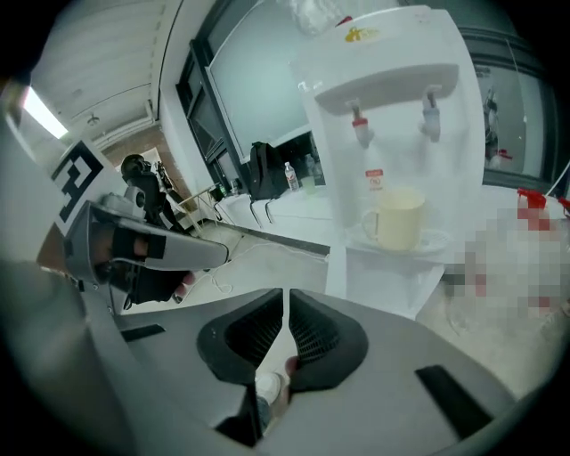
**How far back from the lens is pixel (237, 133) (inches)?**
48.6 inches

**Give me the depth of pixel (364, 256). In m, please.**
0.311 metres

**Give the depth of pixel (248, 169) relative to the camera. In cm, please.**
145.6 centimetres

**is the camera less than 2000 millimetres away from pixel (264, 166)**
Yes

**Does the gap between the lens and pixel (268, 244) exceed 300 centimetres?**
No

